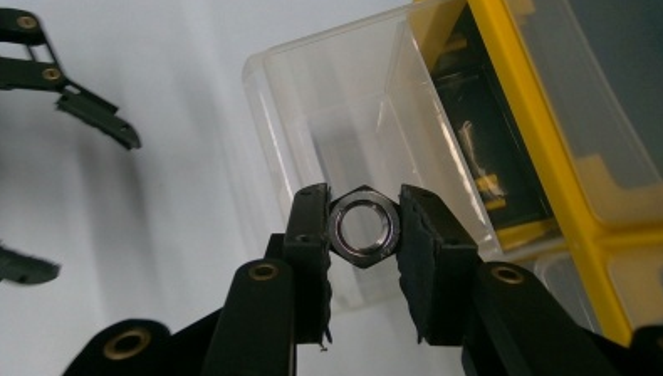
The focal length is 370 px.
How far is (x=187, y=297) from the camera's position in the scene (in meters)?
0.243

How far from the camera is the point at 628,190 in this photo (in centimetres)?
12.3

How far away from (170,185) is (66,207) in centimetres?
7.6

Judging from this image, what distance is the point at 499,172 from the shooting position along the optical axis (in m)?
0.236

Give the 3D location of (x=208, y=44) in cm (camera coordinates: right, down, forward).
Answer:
(-9.5, -11.2, 28.1)

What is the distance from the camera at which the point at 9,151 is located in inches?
10.39

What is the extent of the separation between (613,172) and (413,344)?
0.159 m

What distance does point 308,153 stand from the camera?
0.847 ft

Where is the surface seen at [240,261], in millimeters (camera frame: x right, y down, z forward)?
(-62, 50, 248)

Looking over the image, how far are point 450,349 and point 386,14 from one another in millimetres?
203

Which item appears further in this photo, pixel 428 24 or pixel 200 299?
pixel 200 299

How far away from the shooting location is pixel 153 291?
9.61 inches

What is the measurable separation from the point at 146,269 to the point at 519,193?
0.251m

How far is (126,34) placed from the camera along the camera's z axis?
28.3 centimetres

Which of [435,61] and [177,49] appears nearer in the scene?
[435,61]

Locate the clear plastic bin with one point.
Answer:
(366, 111)

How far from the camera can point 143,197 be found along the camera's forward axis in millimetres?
257

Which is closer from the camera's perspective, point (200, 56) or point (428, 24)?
point (428, 24)
